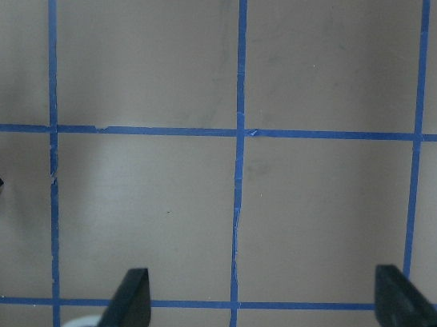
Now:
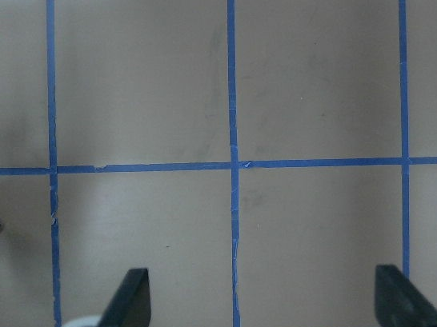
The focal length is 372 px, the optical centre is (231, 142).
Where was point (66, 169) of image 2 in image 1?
[66, 129]
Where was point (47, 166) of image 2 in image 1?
[47, 124]
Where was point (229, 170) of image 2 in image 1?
[234, 138]
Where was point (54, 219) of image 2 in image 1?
[54, 179]
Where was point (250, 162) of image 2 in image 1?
[256, 130]
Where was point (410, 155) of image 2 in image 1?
[423, 131]
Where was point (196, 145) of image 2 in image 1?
[201, 110]
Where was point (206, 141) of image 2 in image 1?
[212, 106]
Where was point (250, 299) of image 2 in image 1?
[249, 268]
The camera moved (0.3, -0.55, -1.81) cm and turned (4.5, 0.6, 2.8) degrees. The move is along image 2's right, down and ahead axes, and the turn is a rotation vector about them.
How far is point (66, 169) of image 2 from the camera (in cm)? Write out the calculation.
Match in image 1: (66, 129)
Lens distortion: small
Without the rotation = (66, 129) rotated by (-4.5, -0.6, -2.8) degrees = (61, 166)
Disparity in x = 61 - 66 = -5 px, too small to triangulate
Depth by eye ≈ 49.8 cm
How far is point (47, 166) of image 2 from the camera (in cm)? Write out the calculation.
Match in image 1: (47, 124)
Lens distortion: small
Without the rotation = (47, 124) rotated by (-4.5, -0.6, -2.8) degrees = (42, 162)
Disparity in x = 42 - 47 = -5 px, too small to triangulate
Depth by eye ≈ 49.7 cm
